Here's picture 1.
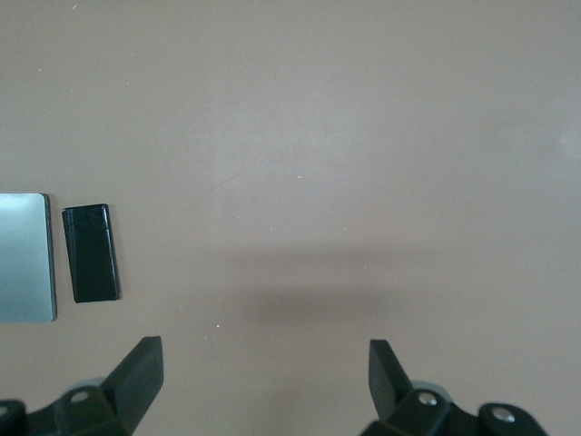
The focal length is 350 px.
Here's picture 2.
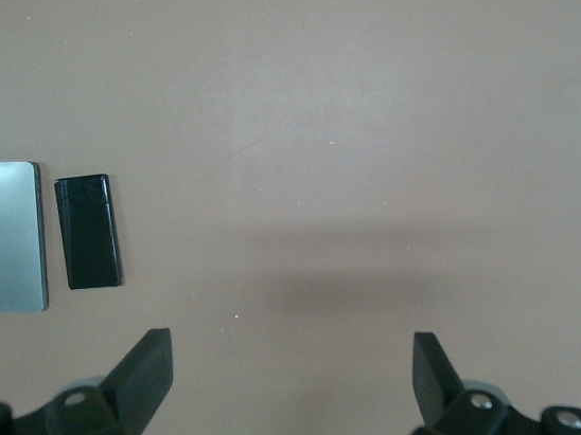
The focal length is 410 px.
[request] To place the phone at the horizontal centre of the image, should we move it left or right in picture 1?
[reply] Right
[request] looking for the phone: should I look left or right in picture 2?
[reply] Left
